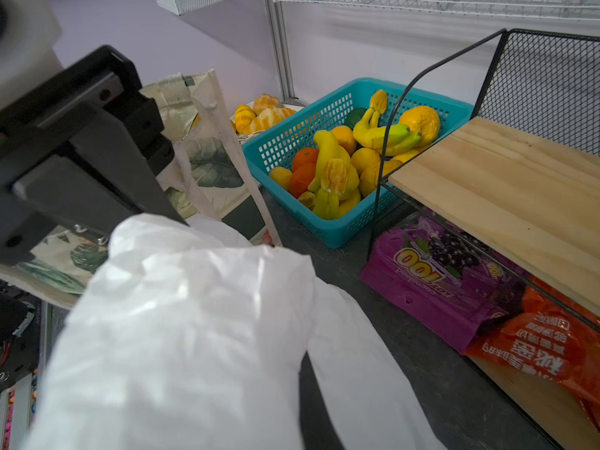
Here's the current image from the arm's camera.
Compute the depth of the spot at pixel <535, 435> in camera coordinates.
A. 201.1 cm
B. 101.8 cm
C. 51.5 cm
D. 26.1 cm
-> D
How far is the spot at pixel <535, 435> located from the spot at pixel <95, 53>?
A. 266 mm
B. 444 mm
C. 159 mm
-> B
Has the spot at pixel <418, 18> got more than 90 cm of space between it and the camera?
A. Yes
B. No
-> B
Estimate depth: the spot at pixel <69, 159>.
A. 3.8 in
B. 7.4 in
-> A
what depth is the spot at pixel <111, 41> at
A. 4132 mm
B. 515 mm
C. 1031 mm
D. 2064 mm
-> B
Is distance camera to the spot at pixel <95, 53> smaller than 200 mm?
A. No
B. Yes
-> B
